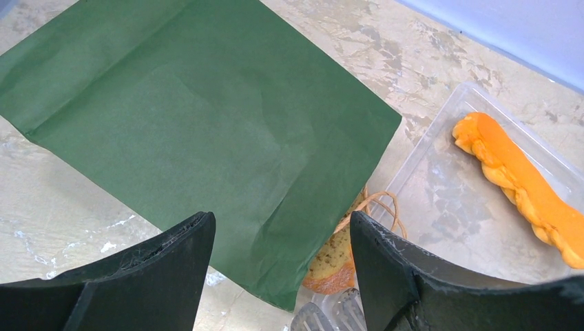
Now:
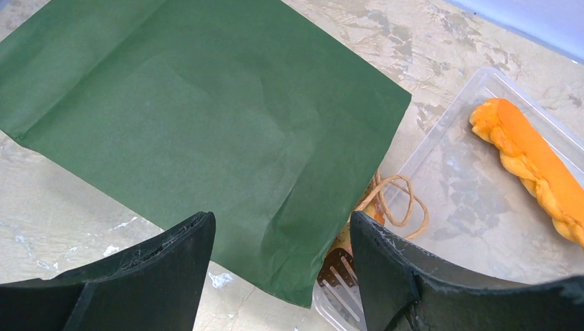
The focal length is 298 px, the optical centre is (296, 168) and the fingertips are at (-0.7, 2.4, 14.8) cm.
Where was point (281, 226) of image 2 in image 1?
[271, 233]
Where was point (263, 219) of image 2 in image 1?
[254, 225]
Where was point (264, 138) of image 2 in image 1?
[260, 149]
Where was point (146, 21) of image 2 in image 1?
[156, 32]
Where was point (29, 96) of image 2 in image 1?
[42, 95]
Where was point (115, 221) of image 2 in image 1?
[113, 219]
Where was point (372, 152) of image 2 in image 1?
[361, 168]
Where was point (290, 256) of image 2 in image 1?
[277, 262]
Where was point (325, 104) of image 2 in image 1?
[320, 121]
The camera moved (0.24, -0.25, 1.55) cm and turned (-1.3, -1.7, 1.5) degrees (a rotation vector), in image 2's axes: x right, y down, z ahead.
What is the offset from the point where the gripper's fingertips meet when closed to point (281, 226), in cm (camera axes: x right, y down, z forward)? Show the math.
Same point in image 1: (271, 233)
Lens distortion: small
With the camera's turn undone = (271, 233) rotated by (1.3, 1.7, -1.5) degrees = (282, 226)
Disparity in x = 282 - 281 = 1 px, too small to triangulate
Estimated depth ≈ 19.8 cm
Right of the camera = (x - centre x) * depth / focal length = (281 - 296) * 19.8 / 298 = -1.0 cm
Down from the camera = (y - centre y) * depth / focal length = (226 - 168) * 19.8 / 298 = 3.9 cm
Offset = (right, down, depth) - fingertips = (-1.0, 3.9, 19.8) - (-0.7, 2.4, 14.8) = (-0.3, 1.5, 5.0) cm
Is that point where the fingertips would close? no
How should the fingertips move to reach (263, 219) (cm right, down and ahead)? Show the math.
Same point in image 1: (254, 225)
Lens distortion: small
With the camera's turn undone = (254, 225) rotated by (1.3, 1.7, -1.5) degrees = (265, 219)
Disparity in x = 265 - 263 = 2 px, too small to triangulate
Estimated depth ≈ 19.6 cm
Right of the camera = (x - centre x) * depth / focal length = (263 - 296) * 19.6 / 298 = -2.2 cm
Down from the camera = (y - centre y) * depth / focal length = (219 - 168) * 19.6 / 298 = 3.4 cm
Offset = (right, down, depth) - fingertips = (-2.2, 3.4, 19.6) - (-0.7, 2.4, 14.8) = (-1.5, 1.0, 4.8) cm
Is that point where the fingertips would close? no
